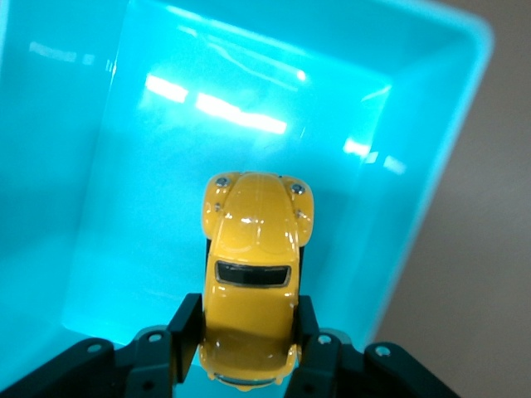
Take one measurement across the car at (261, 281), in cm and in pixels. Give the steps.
Physical size ≈ 3.9 cm
Edge pixels: (205, 280), (299, 282)
Size in pixels = √((299 - 205)² + (282 - 280)²) = 94 px
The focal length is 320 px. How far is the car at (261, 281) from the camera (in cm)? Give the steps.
Distance from the camera = focal length · physical size / size in pixels = 320 · 3.9 / 94 = 13.3 cm
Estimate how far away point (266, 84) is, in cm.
26.1
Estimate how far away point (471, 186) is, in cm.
27.9
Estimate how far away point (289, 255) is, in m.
0.131
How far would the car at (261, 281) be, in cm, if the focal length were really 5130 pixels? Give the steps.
Distance from the camera = focal length · physical size / size in pixels = 5130 · 3.9 / 94 = 212.8 cm
